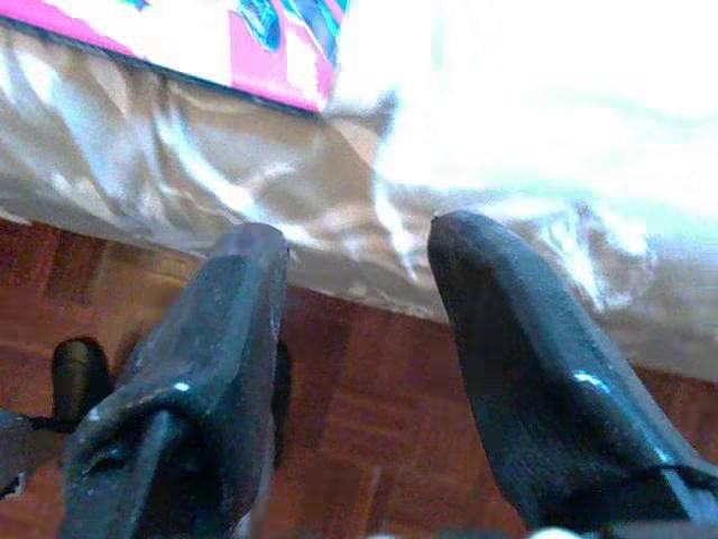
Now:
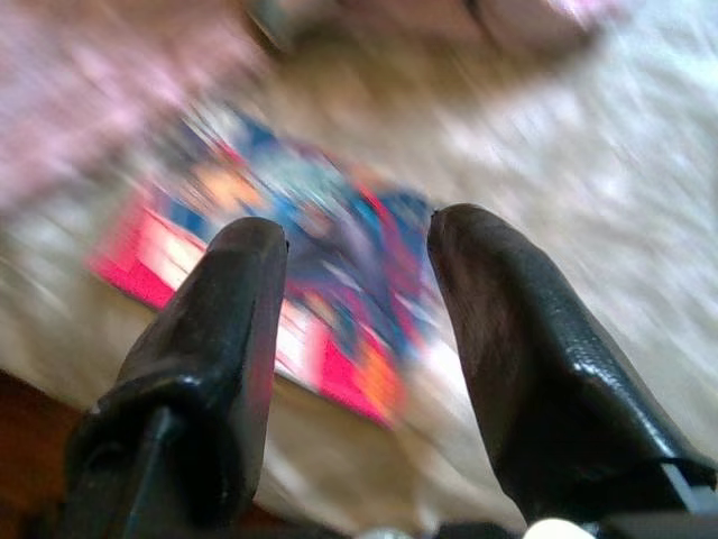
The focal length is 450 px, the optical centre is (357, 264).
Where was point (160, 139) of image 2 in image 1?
out of view
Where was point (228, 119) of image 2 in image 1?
out of view
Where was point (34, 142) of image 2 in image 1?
out of view
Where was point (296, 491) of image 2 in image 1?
[243, 212]
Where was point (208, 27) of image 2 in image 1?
out of view
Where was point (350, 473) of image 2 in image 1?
[293, 181]
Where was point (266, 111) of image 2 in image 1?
out of view
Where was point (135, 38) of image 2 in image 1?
out of view
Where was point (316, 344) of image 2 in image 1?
[221, 38]
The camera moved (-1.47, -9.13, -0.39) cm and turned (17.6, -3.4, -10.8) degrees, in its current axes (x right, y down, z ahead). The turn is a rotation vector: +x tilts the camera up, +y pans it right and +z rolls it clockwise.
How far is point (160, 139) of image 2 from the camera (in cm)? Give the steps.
Same point in image 1: out of view, so can't triangulate
Depth ≈ 28.4 cm
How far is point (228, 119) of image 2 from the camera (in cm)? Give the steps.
Same point in image 1: out of view, so can't triangulate
Depth ≈ 28.4 cm
